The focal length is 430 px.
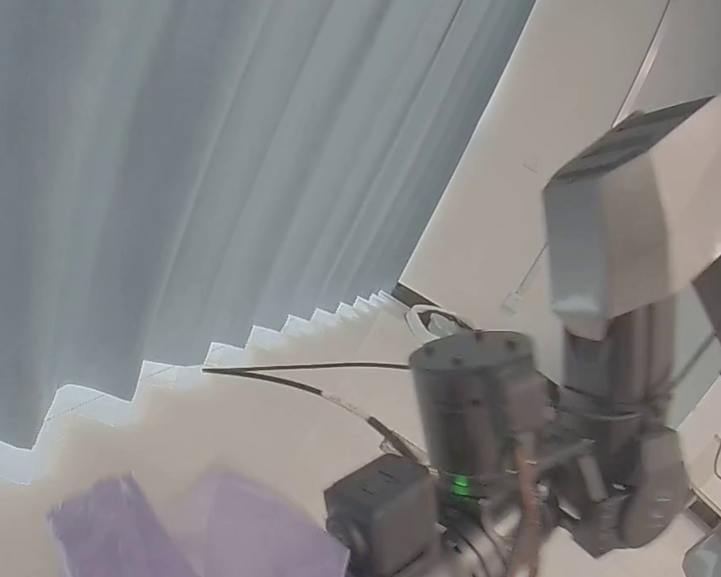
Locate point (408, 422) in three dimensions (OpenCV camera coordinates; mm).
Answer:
(138, 357, 1160)

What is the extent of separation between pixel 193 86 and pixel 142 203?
0.545ft

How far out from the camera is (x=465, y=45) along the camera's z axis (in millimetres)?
1322

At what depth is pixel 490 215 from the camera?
2147 mm

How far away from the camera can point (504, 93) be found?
2.033 m

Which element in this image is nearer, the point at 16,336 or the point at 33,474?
the point at 16,336

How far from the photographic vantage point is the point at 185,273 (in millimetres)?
719

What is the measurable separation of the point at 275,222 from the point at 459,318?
1534 mm

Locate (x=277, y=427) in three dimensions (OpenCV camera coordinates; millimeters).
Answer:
(-172, 290, 872)

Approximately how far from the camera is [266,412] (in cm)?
90.2

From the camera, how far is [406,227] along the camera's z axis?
1814 mm

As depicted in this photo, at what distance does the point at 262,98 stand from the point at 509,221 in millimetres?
1690

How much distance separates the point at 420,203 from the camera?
5.976 feet

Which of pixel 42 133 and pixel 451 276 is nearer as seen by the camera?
pixel 42 133

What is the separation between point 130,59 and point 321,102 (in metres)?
0.407

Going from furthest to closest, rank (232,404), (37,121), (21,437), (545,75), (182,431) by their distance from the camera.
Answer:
(545,75), (232,404), (182,431), (21,437), (37,121)

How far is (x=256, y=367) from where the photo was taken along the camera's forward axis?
1.047m

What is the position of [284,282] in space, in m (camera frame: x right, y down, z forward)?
(-0.182, -0.018, 1.061)

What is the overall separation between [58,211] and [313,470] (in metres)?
0.646

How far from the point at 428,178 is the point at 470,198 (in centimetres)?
46.7

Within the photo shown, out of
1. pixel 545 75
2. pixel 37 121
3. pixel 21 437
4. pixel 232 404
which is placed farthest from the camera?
pixel 545 75

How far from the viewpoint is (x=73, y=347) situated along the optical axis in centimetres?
54.2

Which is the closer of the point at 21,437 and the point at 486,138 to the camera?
the point at 21,437
